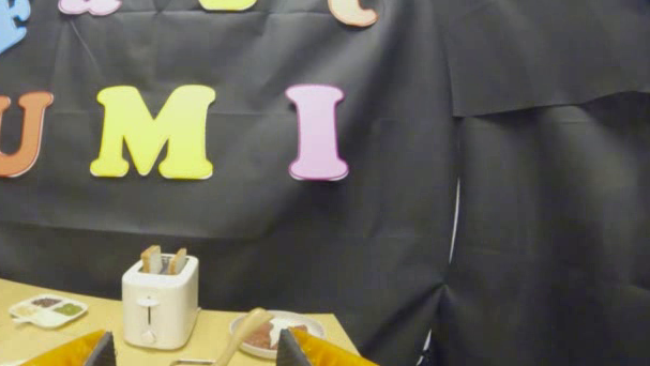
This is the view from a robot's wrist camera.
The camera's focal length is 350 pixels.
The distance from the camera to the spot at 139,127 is 85.9 cm.
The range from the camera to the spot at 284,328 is 70.3 cm.
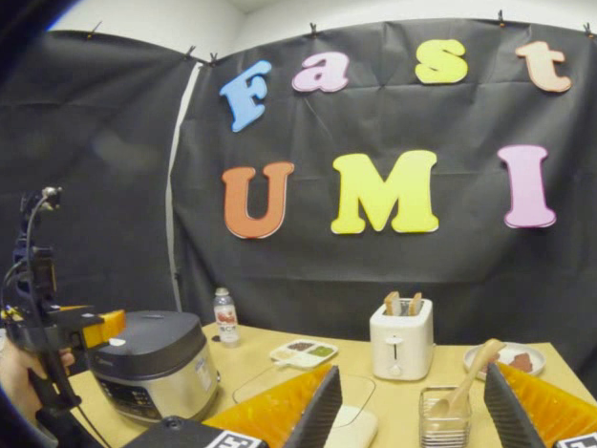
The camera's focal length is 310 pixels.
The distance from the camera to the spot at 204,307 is 123.2 cm.
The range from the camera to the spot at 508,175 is 78.0 cm.
